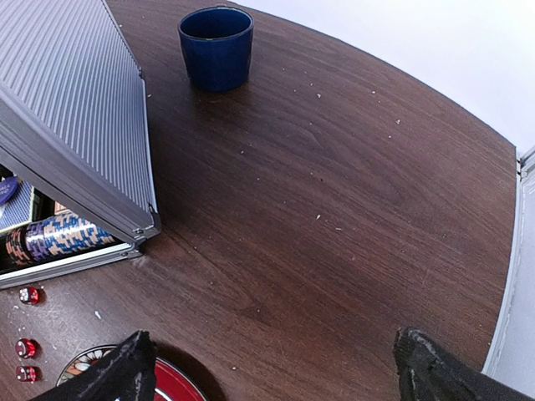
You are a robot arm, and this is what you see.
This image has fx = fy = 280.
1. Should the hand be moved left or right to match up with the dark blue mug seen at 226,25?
left
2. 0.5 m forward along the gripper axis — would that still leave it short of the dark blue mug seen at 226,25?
no
